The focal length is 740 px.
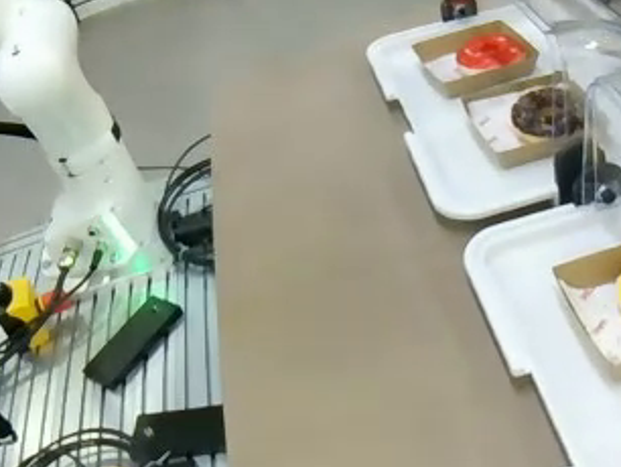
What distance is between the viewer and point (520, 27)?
104.4 centimetres

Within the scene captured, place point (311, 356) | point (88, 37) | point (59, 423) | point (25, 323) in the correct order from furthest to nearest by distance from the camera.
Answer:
point (88, 37)
point (25, 323)
point (59, 423)
point (311, 356)

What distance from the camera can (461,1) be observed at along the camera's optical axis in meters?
1.050

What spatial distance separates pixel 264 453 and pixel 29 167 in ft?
9.265

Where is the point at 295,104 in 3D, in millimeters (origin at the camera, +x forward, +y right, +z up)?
(1055, -24, 186)

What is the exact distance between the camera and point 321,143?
0.959m

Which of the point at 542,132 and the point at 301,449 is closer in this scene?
the point at 301,449

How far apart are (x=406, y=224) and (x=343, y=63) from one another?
41.3 cm

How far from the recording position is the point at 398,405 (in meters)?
0.615

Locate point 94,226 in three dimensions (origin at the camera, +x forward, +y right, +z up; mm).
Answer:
(1066, -322, 14)

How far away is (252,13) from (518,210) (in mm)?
3050

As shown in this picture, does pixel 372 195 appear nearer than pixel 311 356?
No

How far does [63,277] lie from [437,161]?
0.562 metres

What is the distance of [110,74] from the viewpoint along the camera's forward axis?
348.0cm

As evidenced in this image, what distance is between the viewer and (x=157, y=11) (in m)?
3.998

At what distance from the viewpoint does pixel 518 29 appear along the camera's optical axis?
1.038 metres

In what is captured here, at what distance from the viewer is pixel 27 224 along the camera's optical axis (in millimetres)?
2751

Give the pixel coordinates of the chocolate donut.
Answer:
(546,110)
